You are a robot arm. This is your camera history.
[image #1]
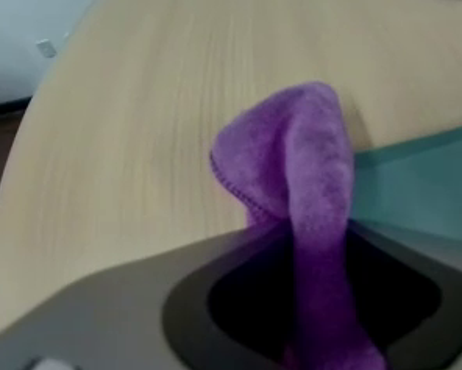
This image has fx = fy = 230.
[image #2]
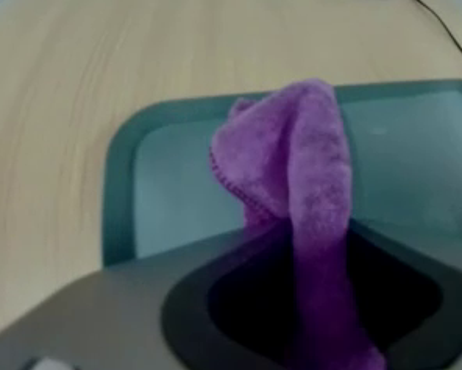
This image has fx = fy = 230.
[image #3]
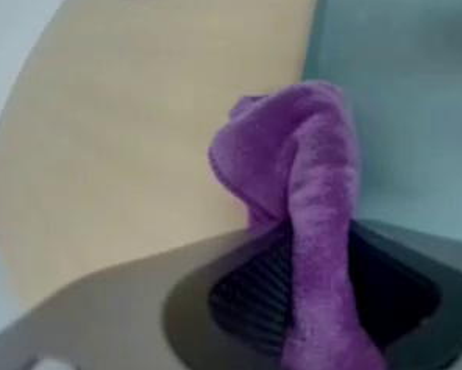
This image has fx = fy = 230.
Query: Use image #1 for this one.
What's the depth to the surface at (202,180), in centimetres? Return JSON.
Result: {"estimate_cm": 15.5}
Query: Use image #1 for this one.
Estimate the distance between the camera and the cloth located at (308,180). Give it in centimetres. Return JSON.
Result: {"estimate_cm": 10.6}
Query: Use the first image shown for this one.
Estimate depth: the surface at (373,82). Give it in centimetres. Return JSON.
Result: {"estimate_cm": 14.6}
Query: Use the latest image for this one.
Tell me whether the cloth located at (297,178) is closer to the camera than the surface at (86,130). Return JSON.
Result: {"estimate": true}
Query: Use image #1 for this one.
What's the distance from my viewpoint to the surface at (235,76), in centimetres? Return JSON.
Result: {"estimate_cm": 17.3}
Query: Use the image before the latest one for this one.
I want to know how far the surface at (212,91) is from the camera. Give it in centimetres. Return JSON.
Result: {"estimate_cm": 15.4}
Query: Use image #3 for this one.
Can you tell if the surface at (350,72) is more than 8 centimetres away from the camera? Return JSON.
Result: {"estimate": true}
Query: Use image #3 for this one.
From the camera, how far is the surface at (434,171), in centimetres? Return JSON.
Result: {"estimate_cm": 9.8}
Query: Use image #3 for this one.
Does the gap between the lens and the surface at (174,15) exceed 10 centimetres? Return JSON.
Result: {"estimate": true}
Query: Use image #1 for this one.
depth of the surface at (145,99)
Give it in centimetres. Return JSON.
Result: {"estimate_cm": 18.4}
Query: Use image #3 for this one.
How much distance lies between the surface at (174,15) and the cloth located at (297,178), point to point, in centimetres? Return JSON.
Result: {"estimate_cm": 22.5}
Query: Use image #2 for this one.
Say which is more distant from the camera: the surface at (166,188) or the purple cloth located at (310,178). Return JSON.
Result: {"estimate": "surface at (166,188)"}
